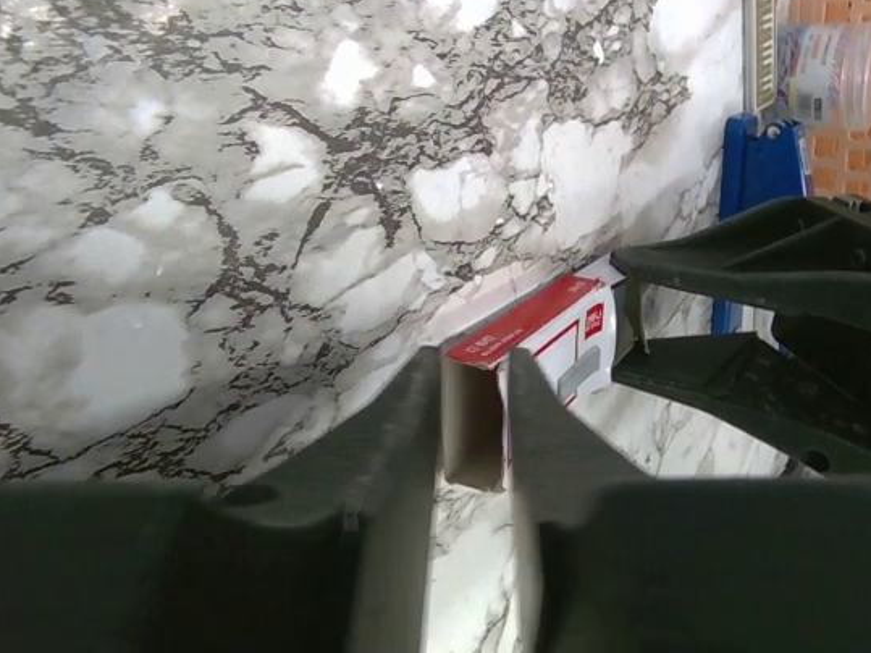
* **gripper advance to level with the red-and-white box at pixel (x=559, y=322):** 3.8 centimetres
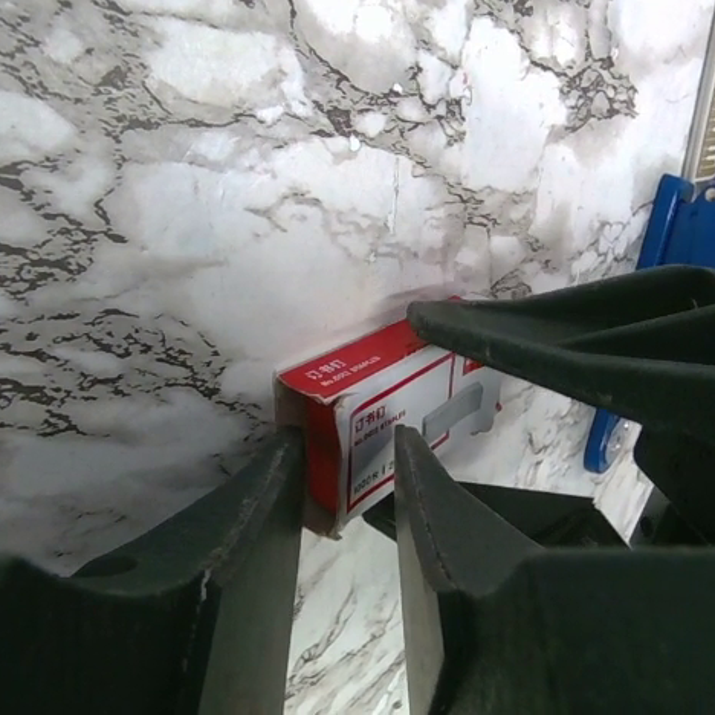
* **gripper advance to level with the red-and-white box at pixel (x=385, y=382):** 1.0 centimetres
